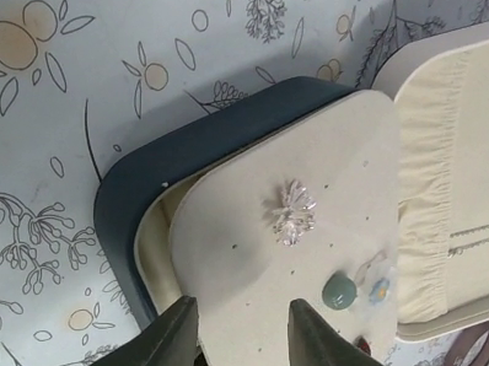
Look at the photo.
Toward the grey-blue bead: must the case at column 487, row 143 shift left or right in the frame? left
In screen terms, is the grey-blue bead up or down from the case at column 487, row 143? down
